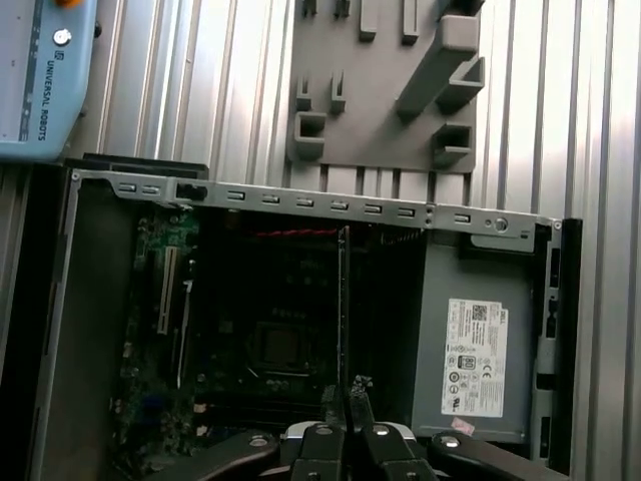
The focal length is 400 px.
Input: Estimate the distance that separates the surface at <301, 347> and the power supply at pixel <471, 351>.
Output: about 0.180 metres
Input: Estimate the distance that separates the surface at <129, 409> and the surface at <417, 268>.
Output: about 0.311 metres
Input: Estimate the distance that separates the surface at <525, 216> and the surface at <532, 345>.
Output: about 0.088 metres
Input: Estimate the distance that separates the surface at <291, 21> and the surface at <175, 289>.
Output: about 0.315 metres
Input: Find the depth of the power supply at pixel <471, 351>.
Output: about 0.270 metres
